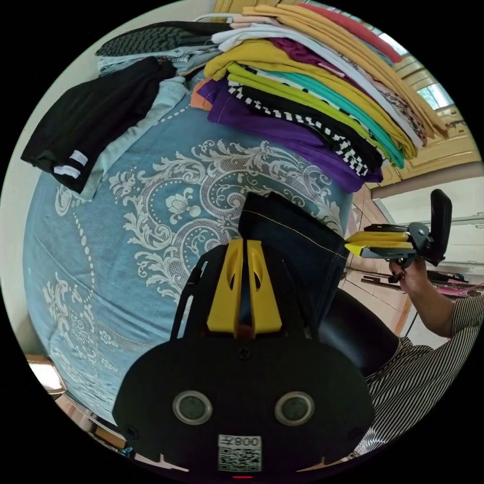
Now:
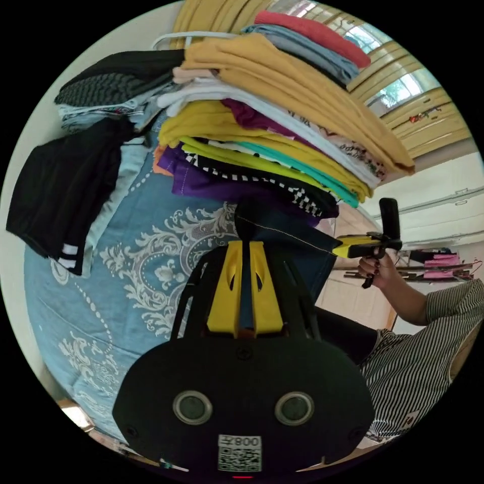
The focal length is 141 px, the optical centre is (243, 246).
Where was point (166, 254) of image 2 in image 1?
[184, 182]
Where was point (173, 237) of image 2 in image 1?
[197, 164]
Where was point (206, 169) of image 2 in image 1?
[249, 102]
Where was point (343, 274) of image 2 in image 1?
[361, 277]
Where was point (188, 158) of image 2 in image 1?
[231, 90]
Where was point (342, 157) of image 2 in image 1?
[387, 105]
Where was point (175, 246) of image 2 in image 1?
[197, 174]
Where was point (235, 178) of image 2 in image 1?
[279, 115]
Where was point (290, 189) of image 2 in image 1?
[336, 137]
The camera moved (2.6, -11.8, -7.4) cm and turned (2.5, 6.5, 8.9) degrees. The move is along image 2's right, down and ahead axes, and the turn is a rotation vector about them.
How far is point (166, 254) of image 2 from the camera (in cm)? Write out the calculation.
Match in image 1: (184, 182)
Lens distortion: too large to triangulate
Depth by eye ≈ 31.9 cm
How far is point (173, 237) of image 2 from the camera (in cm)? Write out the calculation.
Match in image 1: (197, 164)
Lens distortion: too large to triangulate
Depth by eye ≈ 32.6 cm
